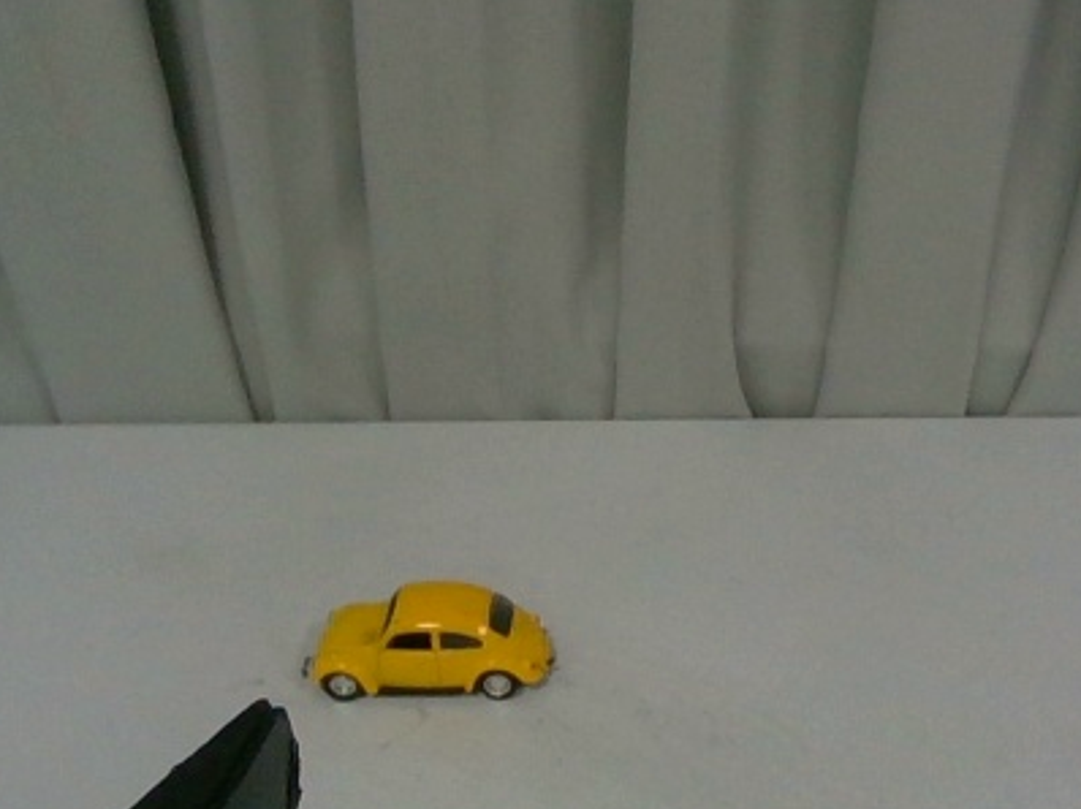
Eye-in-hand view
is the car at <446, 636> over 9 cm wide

No.

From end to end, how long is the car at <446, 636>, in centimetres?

close to 9.7 cm

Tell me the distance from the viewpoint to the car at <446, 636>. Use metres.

Approximately 0.440 m.

